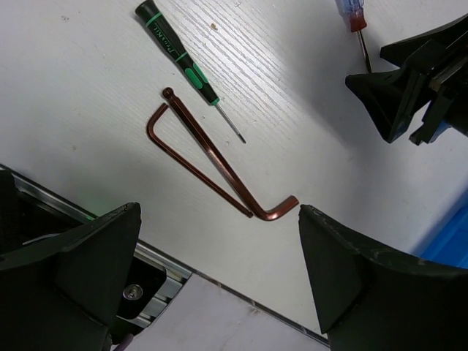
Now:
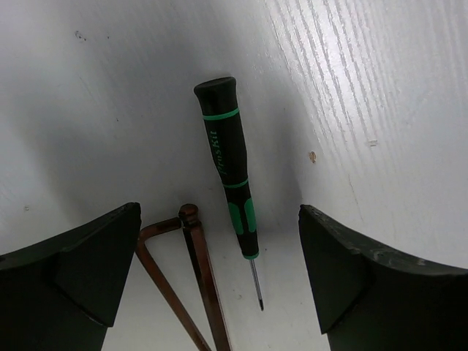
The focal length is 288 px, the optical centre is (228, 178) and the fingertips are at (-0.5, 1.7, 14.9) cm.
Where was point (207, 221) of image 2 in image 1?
[182, 96]
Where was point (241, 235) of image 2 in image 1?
[202, 89]
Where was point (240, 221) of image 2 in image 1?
[196, 77]
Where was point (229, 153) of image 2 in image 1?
[169, 37]
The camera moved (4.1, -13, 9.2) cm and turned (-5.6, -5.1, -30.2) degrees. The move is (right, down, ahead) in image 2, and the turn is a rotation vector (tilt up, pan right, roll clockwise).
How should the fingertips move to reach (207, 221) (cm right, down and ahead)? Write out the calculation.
Same point in image 1: (182, 96)
Lens distortion: small
Without the rotation = (182, 96) rotated by (5.6, 5.1, 30.2) degrees = (262, 60)
Shift in y = 60 - 221 = -161 px
Pixels from centre = 60 - 178 = -118 px
Depth = (focal length · move down - pixels from centre · move ahead) / shift = (288 · (-13) - (-118) · 9.2) / (-161) = (-3744 - (-1085.6)) / (-161) = -2658.4 / (-161) = 16.5 cm
Right of the camera = (x - centre x) · depth / focal length = (207 - 228) · 16.5 / 288 = -1.2 cm
Down from the camera = (y - centre y) · depth / focal length = (221 - 178) · 16.5 / 288 = 2.5 cm
From the fingertips = (right, down, depth) - fingertips = (-1.2, 2.5, 16.5) - (-0.5, 1.7, 14.9) = (-0.7, 0.8, 1.6) cm
Is that point where the fingertips would close? maybe
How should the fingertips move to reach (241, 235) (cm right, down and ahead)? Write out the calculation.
Same point in image 1: (202, 89)
Lens distortion: small
Without the rotation = (202, 89) rotated by (5.6, 5.1, 30.2) degrees = (284, 64)
Shift in y = 64 - 235 = -171 px
Pixels from centre = 64 - 178 = -114 px
Depth = (focal length · move down - pixels from centre · move ahead) / shift = (288 · (-13) - (-114) · 9.2) / (-171) = (-3744 - (-1048.8)) / (-171) = -2695.2 / (-171) = 15.8 cm
Right of the camera = (x - centre x) · depth / focal length = (241 - 228) · 15.8 / 288 = 0.7 cm
Down from the camera = (y - centre y) · depth / focal length = (235 - 178) · 15.8 / 288 = 3.1 cm
From the fingertips = (right, down, depth) - fingertips = (0.7, 3.1, 15.8) - (-0.5, 1.7, 14.9) = (1.2, 1.4, 0.9) cm
Is that point where the fingertips would close? maybe
